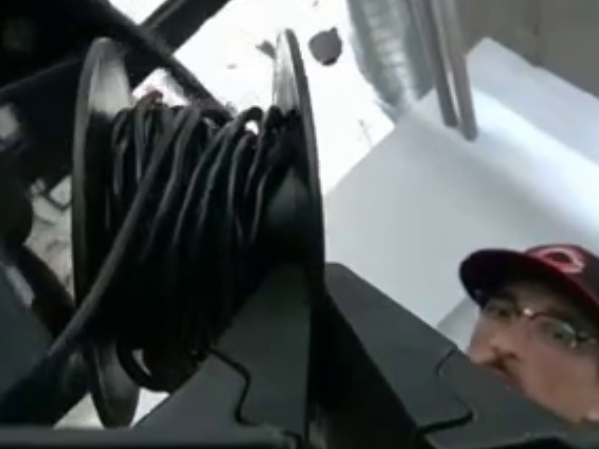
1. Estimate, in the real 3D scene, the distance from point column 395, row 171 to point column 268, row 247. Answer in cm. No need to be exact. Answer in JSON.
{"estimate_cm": 366}
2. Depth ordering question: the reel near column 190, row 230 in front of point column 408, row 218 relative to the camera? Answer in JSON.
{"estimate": true}
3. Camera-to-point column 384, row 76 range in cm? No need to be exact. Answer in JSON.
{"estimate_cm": 388}
